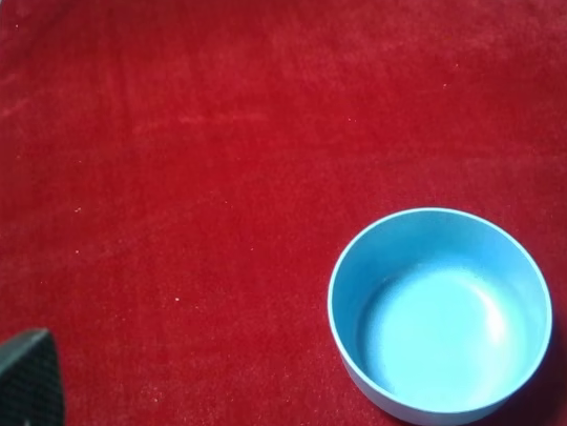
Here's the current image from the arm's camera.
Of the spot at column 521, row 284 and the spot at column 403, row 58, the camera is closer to the spot at column 521, row 284.
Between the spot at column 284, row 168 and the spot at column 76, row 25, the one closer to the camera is the spot at column 284, row 168.
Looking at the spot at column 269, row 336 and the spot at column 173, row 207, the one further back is the spot at column 173, row 207.
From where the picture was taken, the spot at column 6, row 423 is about 9 centimeters away.
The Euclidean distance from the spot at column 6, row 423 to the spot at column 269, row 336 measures 29 centimeters.
